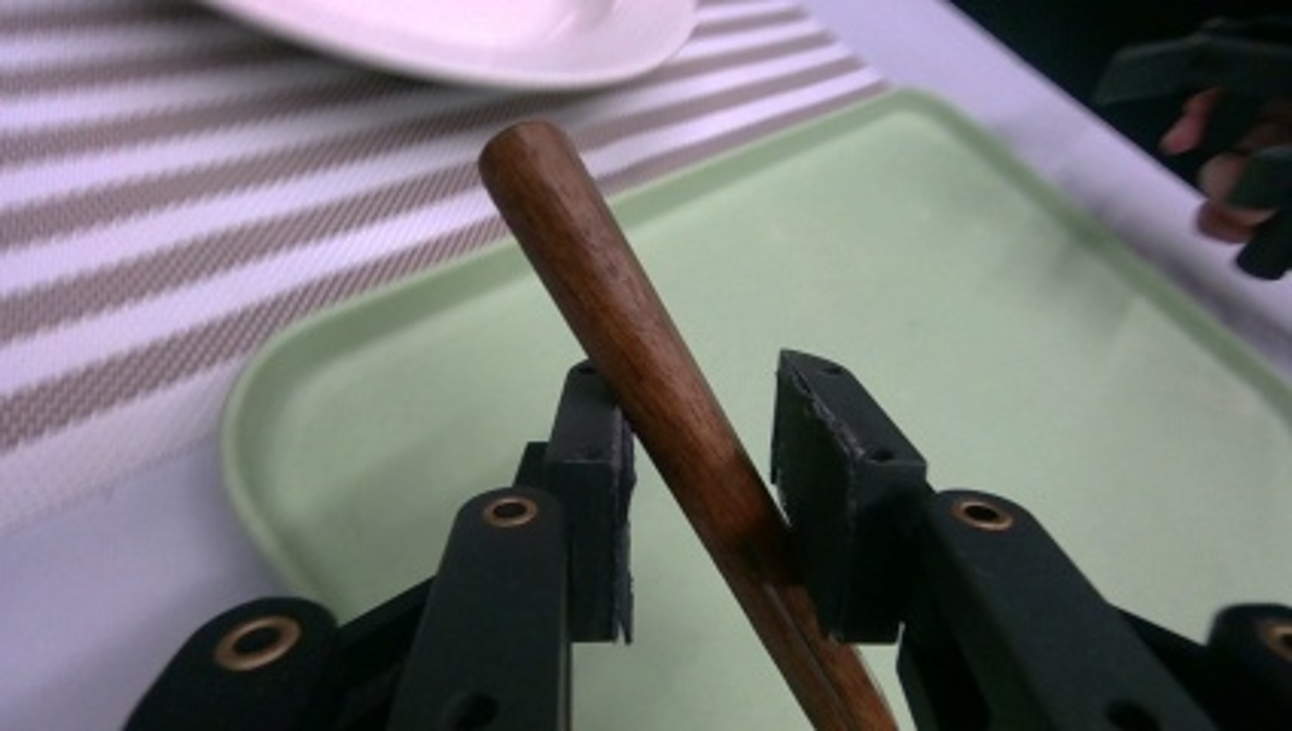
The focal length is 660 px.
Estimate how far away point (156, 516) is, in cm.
12.3
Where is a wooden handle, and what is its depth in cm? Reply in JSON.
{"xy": [550, 202], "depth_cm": 8.0}
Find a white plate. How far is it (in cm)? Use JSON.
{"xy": [626, 41], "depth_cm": 22.6}
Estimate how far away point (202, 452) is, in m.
0.13
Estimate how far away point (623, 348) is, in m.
0.08
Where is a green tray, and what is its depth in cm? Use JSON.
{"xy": [863, 245], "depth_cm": 26.3}
